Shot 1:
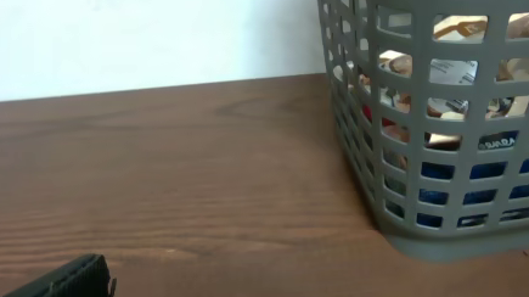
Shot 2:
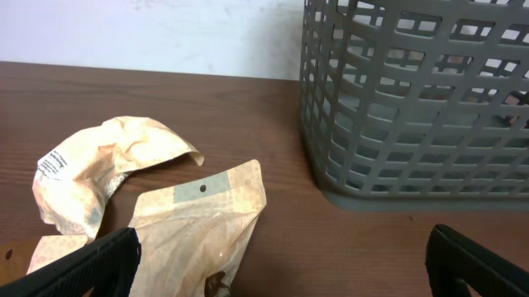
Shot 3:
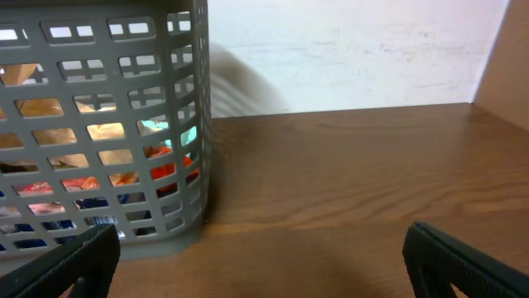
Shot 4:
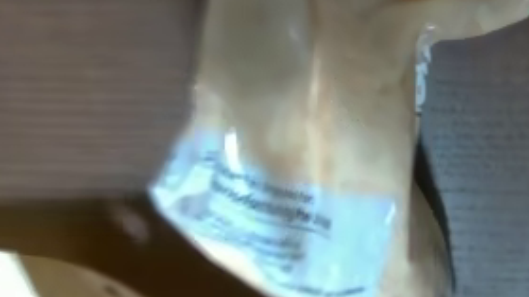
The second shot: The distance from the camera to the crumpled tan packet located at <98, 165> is 27.2cm.
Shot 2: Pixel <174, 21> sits 52.5cm from the camera.
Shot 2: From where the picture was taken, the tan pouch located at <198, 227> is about 22.4cm away.
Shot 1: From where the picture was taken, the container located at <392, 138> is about 23.5cm away.
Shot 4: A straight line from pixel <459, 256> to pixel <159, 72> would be 10.8cm long.
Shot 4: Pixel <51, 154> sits 20.3cm from the camera.
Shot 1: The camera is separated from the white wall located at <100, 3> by 55.4cm.
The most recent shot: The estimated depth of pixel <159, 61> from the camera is 18.6cm.
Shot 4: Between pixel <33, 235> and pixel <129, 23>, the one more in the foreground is pixel <129, 23>.
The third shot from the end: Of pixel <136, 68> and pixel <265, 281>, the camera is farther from pixel <136, 68>.
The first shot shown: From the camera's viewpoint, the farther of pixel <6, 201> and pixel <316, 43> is pixel <316, 43>.
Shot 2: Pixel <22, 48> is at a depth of 53.8cm.
